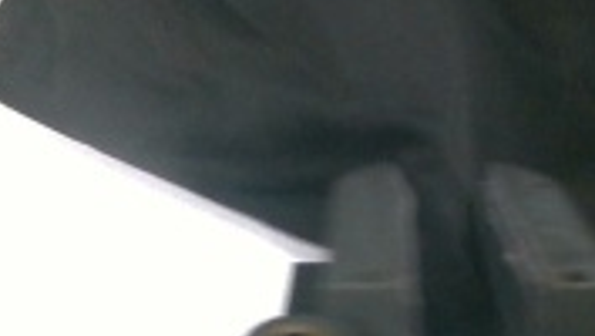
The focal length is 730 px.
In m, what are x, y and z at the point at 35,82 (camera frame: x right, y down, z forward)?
(-0.046, -0.015, 0.135)

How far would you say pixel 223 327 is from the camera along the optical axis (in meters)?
0.11

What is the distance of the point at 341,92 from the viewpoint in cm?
11.7

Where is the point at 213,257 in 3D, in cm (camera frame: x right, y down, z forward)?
(-1.3, 1.4, 11.5)

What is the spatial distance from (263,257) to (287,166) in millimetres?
15

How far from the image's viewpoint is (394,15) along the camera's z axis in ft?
0.40

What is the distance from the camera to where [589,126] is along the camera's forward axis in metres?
0.11

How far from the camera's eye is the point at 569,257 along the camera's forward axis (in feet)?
0.25

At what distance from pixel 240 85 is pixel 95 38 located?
31 millimetres

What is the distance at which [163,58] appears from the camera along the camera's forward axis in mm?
129

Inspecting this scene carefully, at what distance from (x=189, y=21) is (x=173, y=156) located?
0.085ft

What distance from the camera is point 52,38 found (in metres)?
0.14

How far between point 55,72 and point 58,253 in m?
0.03

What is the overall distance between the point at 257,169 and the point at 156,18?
37 millimetres

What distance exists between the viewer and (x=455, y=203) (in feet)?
0.35

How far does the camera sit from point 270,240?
0.12 m

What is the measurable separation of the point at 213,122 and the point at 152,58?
0.02 metres

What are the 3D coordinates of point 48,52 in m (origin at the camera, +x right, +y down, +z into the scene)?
(-0.044, -0.021, 0.137)
